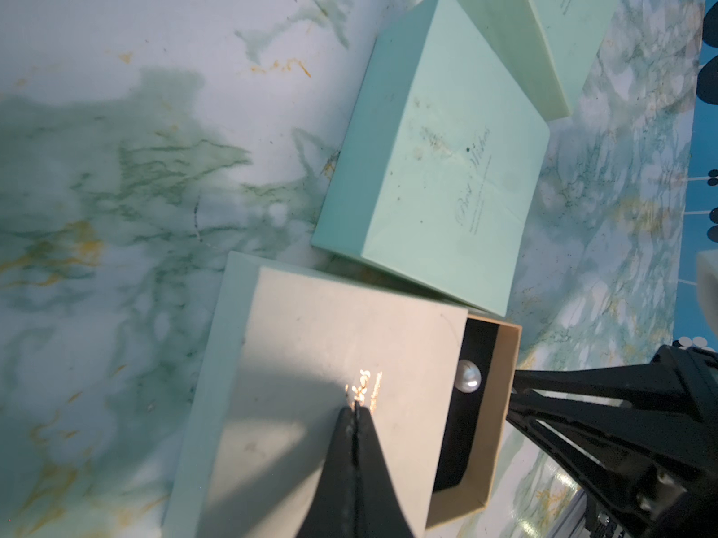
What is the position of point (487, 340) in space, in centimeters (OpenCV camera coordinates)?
(6.6, 3.4, 16.3)

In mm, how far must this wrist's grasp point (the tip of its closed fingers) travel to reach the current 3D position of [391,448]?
28

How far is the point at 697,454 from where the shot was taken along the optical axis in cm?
13.3

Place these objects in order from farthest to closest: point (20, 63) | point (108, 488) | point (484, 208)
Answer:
point (484, 208)
point (108, 488)
point (20, 63)

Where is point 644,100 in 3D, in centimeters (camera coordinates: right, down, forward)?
(31.8, -17.8, 34.8)

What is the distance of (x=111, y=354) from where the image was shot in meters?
0.09

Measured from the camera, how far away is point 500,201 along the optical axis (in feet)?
0.45

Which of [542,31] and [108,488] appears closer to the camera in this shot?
[108,488]

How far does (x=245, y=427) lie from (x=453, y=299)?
0.09 metres

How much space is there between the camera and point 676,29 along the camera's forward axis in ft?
1.30

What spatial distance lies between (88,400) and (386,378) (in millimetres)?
91

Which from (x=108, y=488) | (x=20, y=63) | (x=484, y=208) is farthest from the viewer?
(x=484, y=208)

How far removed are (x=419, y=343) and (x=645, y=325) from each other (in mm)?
500

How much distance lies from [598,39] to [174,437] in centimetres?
27.6

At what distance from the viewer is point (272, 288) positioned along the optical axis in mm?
78

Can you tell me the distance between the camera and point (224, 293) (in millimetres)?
97

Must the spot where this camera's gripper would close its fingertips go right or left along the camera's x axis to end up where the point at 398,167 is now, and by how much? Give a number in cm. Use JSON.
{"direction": "right", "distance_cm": 1.8}

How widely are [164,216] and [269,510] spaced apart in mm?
87

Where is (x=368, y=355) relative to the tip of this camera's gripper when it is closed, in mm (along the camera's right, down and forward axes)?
(8, -20, 4)

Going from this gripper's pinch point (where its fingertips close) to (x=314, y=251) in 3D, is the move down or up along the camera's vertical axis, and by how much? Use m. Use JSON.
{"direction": "up", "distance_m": 0.054}

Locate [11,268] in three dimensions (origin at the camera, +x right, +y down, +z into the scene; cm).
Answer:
(-8.9, 0.0, 7.2)

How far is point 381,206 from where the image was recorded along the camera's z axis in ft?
0.31

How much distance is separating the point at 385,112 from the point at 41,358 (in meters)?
0.12

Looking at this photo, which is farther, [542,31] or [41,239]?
[542,31]

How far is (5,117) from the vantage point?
2.67 inches

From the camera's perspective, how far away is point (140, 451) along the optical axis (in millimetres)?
94

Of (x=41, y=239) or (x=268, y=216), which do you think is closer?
(x=41, y=239)
